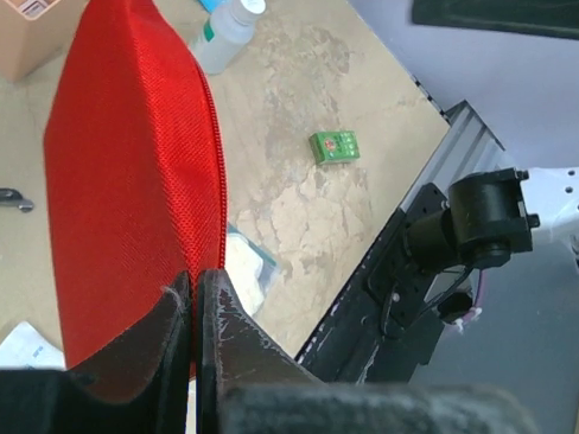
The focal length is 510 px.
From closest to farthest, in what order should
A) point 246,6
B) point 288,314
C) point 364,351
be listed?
1. point 246,6
2. point 288,314
3. point 364,351

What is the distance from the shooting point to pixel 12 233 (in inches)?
14.67

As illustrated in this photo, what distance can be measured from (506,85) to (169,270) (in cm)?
72.9

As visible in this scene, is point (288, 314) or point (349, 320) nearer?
point (288, 314)

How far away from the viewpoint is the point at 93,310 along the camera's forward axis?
0.602ft

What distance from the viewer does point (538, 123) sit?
773 mm

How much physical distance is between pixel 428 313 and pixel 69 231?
48.0 cm

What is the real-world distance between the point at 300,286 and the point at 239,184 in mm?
120

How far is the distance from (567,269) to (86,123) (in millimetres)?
788

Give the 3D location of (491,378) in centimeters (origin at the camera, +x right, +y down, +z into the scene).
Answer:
(23.1, 18.7, 62.8)

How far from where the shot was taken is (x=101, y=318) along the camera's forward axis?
7.01 inches

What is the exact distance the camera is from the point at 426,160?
0.712 metres

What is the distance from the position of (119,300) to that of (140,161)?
0.157 feet

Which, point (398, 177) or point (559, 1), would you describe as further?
point (398, 177)

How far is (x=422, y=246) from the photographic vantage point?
0.583 meters

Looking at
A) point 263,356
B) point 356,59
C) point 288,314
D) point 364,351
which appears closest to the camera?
point 263,356

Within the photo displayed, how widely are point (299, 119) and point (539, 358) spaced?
43.2 cm

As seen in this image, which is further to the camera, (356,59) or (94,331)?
(356,59)

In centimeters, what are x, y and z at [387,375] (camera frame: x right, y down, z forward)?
(9.6, 15.9, 53.5)

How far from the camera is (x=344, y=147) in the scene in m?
0.596

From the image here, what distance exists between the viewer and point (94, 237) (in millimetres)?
184

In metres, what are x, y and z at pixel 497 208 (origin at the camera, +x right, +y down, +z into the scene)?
(0.192, -0.009, 0.499)

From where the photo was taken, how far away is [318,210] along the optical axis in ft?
1.861
